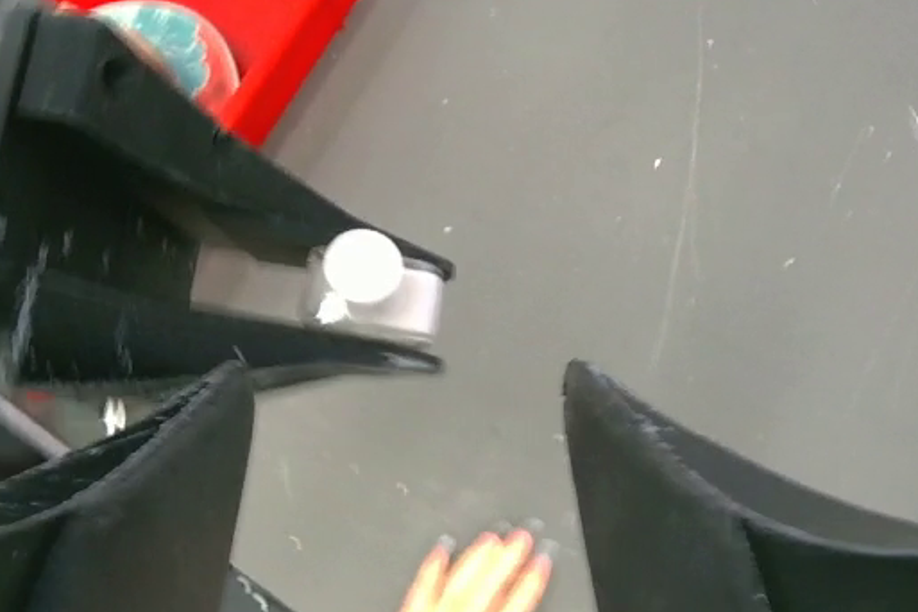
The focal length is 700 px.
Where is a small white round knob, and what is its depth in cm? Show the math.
Location: (362, 265)
Edge pixels: (335, 238), (391, 294)
Apparent size = sqrt((391 - 335)**2 + (294 - 238)**2) = 79 px
Real size ~ 1.7 cm
Depth = focal length * real size / apparent size = 700 * 1.7 / 79 = 15.1 cm
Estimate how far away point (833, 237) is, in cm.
47.8
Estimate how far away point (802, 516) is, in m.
0.07
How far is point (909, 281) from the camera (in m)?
0.46
